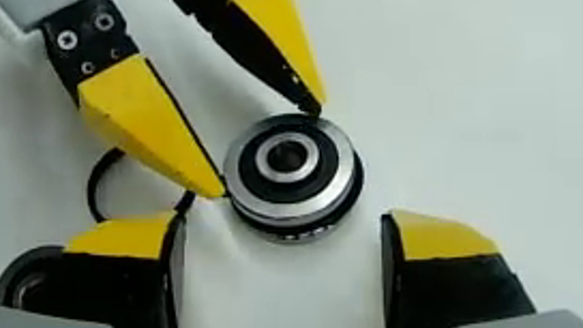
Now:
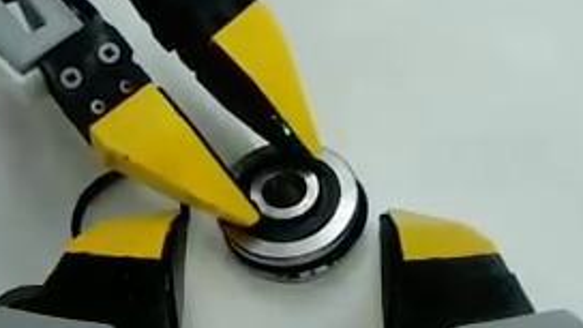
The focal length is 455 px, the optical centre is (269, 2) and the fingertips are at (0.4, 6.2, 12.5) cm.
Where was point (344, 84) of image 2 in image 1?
[347, 65]
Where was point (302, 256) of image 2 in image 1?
[301, 216]
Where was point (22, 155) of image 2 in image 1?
[31, 122]
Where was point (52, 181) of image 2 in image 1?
[57, 147]
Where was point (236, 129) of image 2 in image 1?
[246, 86]
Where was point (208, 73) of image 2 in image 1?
[224, 32]
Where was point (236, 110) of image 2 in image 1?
[248, 64]
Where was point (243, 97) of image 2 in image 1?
[255, 51]
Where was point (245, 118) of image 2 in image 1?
[256, 71]
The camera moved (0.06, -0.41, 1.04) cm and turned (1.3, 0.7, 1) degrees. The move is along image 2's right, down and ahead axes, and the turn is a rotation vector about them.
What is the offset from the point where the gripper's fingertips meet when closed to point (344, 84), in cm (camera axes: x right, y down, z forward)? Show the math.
Match in image 1: (347, 65)
Lens distortion: too large to triangulate
Estimated depth ≈ 18.0 cm
Right of the camera = (x - centre x) * depth / focal length = (344 - 269) * 18.0 / 455 = 3.0 cm
Down from the camera = (y - centre y) * depth / focal length = (84 - 2) * 18.0 / 455 = 3.2 cm
From the fingertips = (right, down, depth) - fingertips = (3.0, 3.2, 18.0) - (0.4, 6.2, 12.5) = (2.6, -3.0, 5.5) cm
Between the fingers? no
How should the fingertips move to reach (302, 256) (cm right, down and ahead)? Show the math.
Match in image 1: (301, 216)
Lens distortion: too large to triangulate
Estimated depth ≈ 10.7 cm
Right of the camera ≈ 0.9 cm
Down from the camera ≈ 6.7 cm
From the fingertips = (right, down, depth) - fingertips = (0.9, 6.7, 10.7) - (0.4, 6.2, 12.5) = (0.5, 0.5, -1.8) cm
Between the fingers? yes
